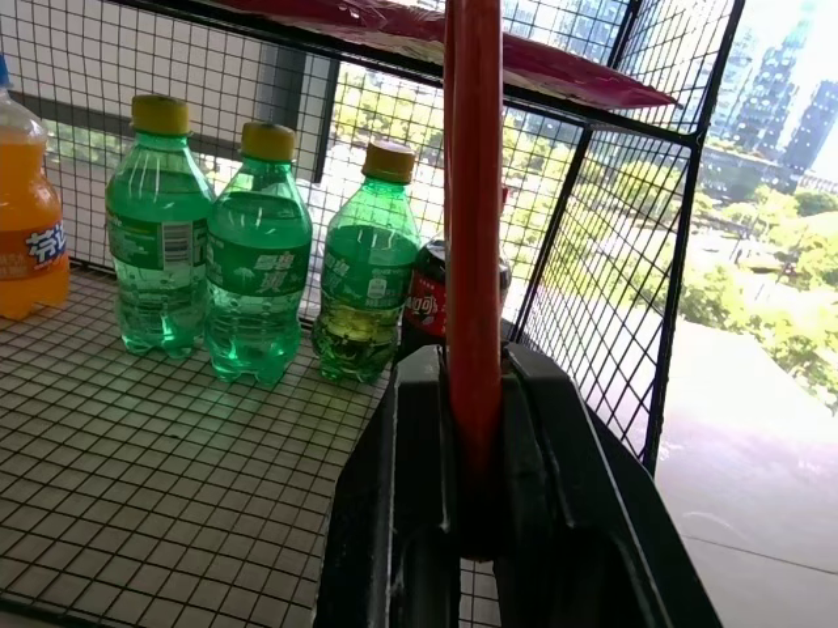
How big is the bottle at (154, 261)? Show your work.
Real size ≈ 16.0 cm
Endpoints: (148, 350), (166, 97)
Size in the image = √((166 - 148)² + (350 - 97)²) = 254 px
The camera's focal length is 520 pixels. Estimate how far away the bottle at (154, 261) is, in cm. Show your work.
Distance = focal length × real size / size in the image = 520 × 16.0 / 254 = 32.8 cm
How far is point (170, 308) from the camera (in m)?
0.330
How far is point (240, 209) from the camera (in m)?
0.299
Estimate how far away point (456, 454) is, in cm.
6.5
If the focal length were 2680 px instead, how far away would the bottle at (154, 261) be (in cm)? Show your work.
Distance = focal length × real size / size in the image = 2680 × 16.0 / 254 = 168.8 cm
